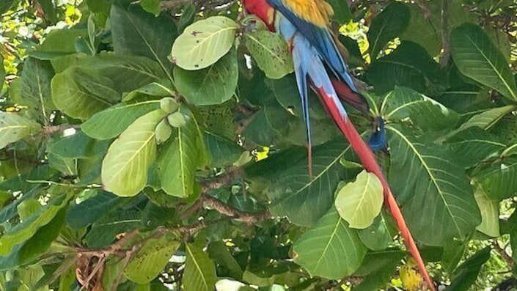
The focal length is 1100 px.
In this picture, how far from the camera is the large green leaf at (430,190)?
approx. 2.05 meters
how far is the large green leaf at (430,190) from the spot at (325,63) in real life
approx. 0.32 meters
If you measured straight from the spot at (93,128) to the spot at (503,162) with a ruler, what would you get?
approx. 0.80 meters
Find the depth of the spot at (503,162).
approx. 2.17 meters
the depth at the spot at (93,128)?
approx. 1.99 meters
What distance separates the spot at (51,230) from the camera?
approx. 2.20 meters
